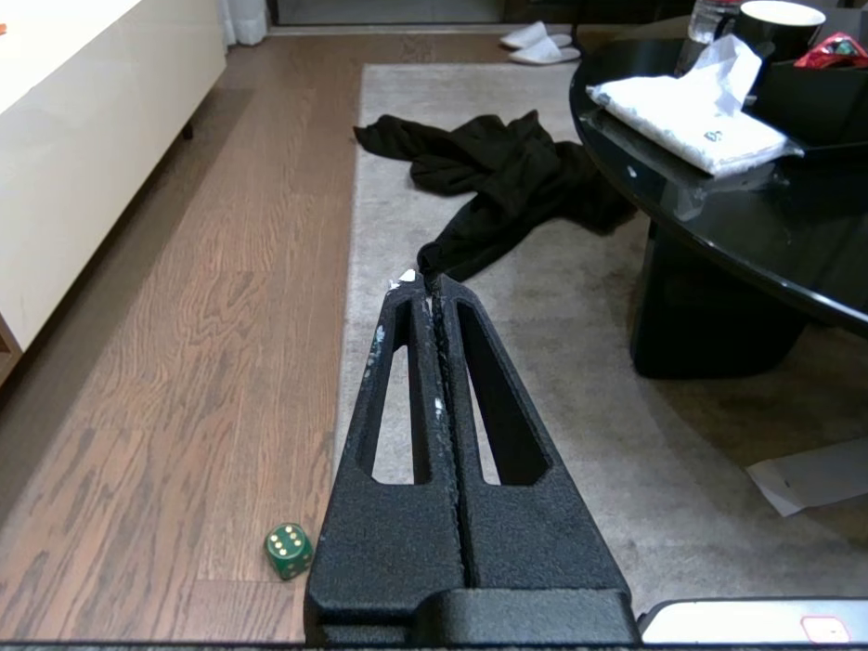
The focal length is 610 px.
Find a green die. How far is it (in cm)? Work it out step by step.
Location: (289, 552)
Edge pixels: (277, 526), (301, 573)
Apparent size = sqrt((301 - 277)^2 + (573 - 526)^2) = 53 px
Real size ≈ 6.2 cm
Depth = focal length * real size / apparent size = 610 * 6.2 / 53 = 71.4 cm
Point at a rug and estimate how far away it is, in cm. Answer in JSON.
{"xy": [580, 372], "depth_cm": 97.5}
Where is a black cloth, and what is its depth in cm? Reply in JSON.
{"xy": [507, 178], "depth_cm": 125.7}
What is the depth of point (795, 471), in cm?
82.9
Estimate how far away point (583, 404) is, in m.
0.930
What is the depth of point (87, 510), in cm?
82.7
